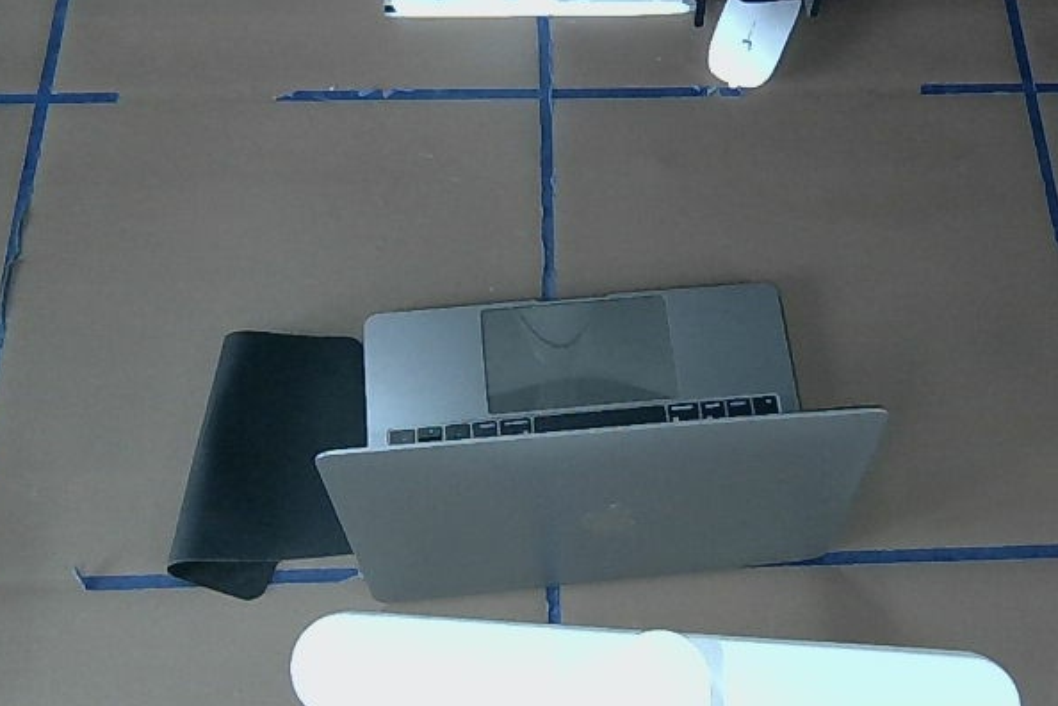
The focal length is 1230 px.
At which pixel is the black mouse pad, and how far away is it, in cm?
(257, 498), 83.8 cm
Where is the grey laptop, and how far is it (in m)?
(515, 450), 0.651 m
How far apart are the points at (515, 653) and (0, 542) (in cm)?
52.1
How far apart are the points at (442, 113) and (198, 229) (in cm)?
20.9
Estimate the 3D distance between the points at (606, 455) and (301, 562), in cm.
27.8
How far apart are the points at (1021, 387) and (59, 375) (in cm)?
69.7
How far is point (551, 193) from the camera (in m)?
0.959
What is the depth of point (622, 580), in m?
0.835
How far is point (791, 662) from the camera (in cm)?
46.9
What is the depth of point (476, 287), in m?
0.923
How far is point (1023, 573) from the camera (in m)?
0.849
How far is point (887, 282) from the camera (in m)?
0.939
